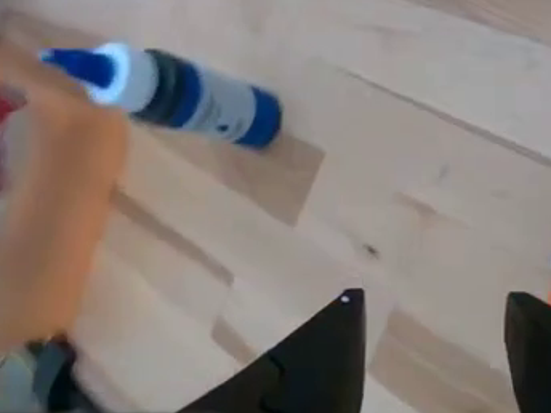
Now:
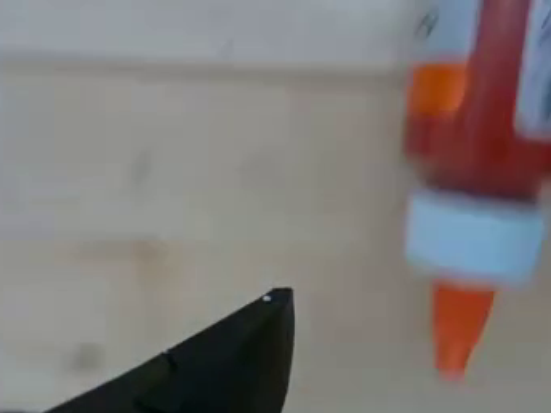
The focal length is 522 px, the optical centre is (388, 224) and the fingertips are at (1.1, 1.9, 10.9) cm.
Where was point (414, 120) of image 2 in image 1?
out of view
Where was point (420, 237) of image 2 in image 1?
out of view
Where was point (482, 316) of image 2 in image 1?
out of view
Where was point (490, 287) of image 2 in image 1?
out of view
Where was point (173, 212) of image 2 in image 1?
[449, 199]
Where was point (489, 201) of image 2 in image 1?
out of view
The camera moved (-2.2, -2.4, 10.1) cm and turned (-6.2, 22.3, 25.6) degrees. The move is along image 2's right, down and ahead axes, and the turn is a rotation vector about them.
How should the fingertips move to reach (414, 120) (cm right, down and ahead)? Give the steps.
In image 1: out of view, so can't triangulate
Depth by eye ≈ 9.0 cm
Right of the camera = (x - centre x) * depth / focal length = (414 - 388) * 9.0 / 522 = 0.4 cm
Down from the camera = (y - centre y) * depth / focal length = (120 - 224) * 9.0 / 522 = -1.8 cm
Offset = (right, down, depth) - fingertips = (0.4, -1.8, 9.0) - (1.1, 1.9, 10.9) = (-0.7, -3.7, -1.9) cm
Is that point where the fingertips would close? no
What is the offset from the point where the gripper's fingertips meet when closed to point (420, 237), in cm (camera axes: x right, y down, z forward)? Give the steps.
In image 1: out of view, so can't triangulate
Depth by eye ≈ 9.2 cm
Right of the camera = (x - centre x) * depth / focal length = (420 - 388) * 9.2 / 522 = 0.6 cm
Down from the camera = (y - centre y) * depth / focal length = (237 - 224) * 9.2 / 522 = 0.2 cm
Offset = (right, down, depth) - fingertips = (0.6, 0.2, 9.2) - (1.1, 1.9, 10.9) = (-0.5, -1.7, -1.7) cm
Is that point where the fingertips would close? no
